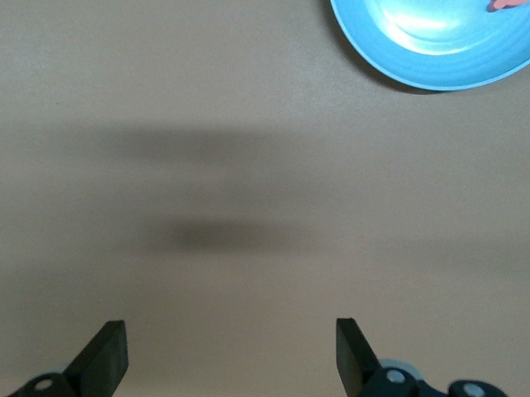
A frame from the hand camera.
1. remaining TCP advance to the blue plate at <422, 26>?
0.141 meters
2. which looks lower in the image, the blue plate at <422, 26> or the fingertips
The fingertips
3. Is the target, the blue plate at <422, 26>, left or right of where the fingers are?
Right
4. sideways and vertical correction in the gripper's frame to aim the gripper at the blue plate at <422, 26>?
Right 0.147 meters, then up 0.180 meters
